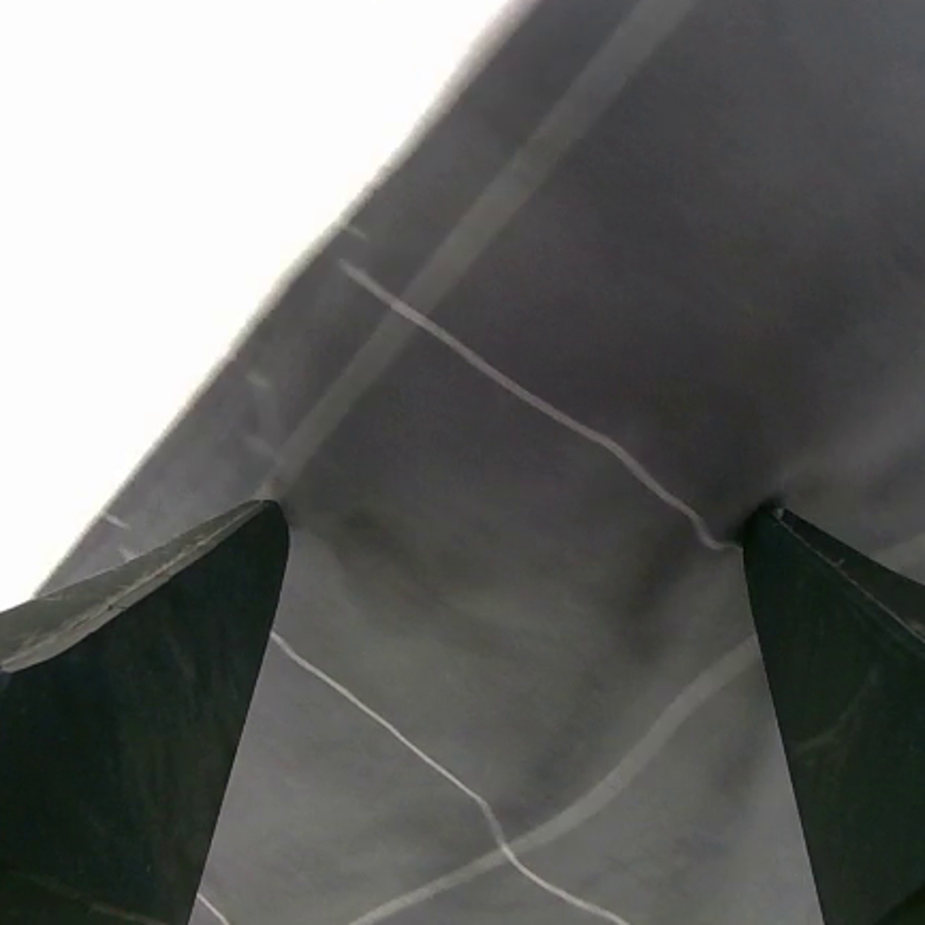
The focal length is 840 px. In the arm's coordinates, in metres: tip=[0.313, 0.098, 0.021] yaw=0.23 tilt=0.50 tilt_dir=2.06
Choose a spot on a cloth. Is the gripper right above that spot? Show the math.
Cloth: pixel (832, 204)
Spot straight below the gripper: (517, 509)
Error right in the image ≈ 0.048 m
Error up in the image ≈ 0.056 m
Image right, in the arm's axes = (cos(yaw), sin(yaw)) = (cos(0.23), sin(0.23)) = (0.974, 0.228)
Image up, in the arm's axes = (-sin(yaw), cos(yaw)) = (-0.228, 0.974)
Move = error right × image right + error up × image up = 0.048 × (0.974, 0.228) + 0.056 × (-0.228, 0.974) = (0.034, 0.065) m
New position = tip + move = (0.313, 0.098) + (0.034, 0.065) = (0.347, 0.163) m
Length of the move = √(0.034² + 0.065²) = 0.073 m
Lined up (within 0.02 m)? 0.073 ≥ 0.02, so no
